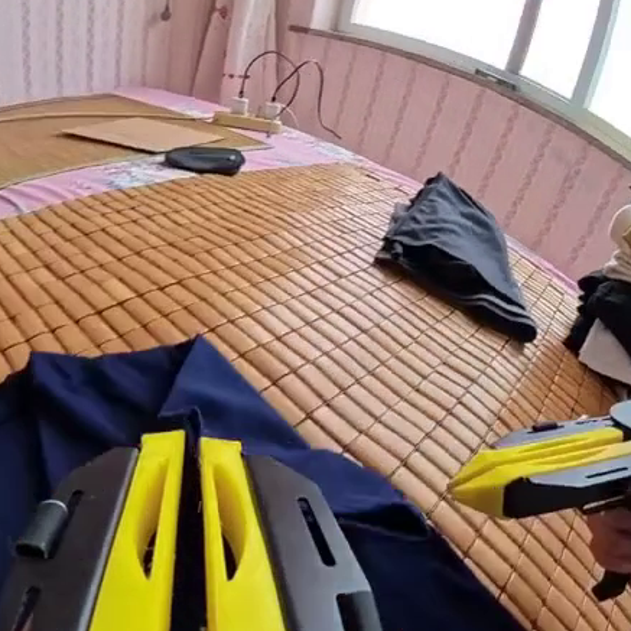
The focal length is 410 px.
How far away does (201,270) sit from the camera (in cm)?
43.2

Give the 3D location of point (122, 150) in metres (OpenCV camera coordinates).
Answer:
(-0.359, -0.354, 0.746)

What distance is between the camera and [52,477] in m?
0.19

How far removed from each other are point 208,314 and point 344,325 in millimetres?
138

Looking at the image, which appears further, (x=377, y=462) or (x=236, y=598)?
(x=377, y=462)

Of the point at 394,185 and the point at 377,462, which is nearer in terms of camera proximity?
the point at 377,462

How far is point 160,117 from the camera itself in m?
1.05

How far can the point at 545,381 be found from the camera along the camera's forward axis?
1.596ft

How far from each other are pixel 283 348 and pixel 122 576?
1.007ft

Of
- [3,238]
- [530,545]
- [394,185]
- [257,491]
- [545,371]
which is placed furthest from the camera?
[394,185]

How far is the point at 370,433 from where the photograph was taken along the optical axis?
1.030 feet

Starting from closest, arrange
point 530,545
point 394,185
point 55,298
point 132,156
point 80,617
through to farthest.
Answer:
point 80,617 → point 530,545 → point 55,298 → point 132,156 → point 394,185

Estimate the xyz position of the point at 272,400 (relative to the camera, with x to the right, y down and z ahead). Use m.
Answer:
(-0.032, 0.065, 0.308)

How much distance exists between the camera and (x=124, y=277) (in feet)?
1.26

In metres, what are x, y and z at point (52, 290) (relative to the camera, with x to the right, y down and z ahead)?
(-0.246, -0.037, 0.341)

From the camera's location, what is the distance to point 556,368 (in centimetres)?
52.5

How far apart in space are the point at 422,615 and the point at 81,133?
1.04 metres

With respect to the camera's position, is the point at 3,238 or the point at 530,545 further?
the point at 3,238

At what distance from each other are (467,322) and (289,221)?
0.28m

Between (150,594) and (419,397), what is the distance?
0.34 meters

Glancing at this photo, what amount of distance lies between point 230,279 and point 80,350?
0.604 feet

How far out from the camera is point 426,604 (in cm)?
20.7

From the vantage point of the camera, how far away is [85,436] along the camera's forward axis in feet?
0.72
